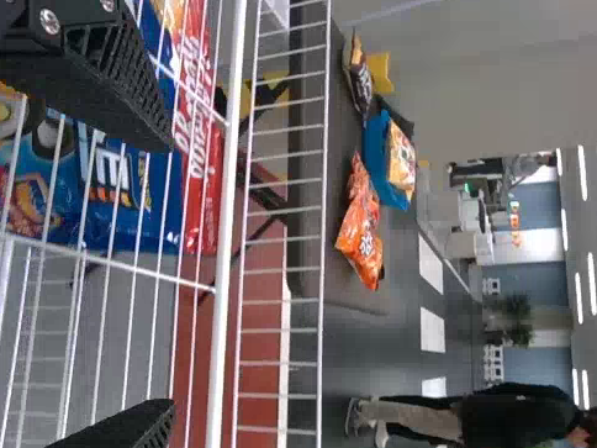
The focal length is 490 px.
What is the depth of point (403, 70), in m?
1.642
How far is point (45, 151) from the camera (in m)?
0.370
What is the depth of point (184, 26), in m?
0.419
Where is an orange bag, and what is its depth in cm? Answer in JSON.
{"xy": [359, 242], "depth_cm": 123.0}
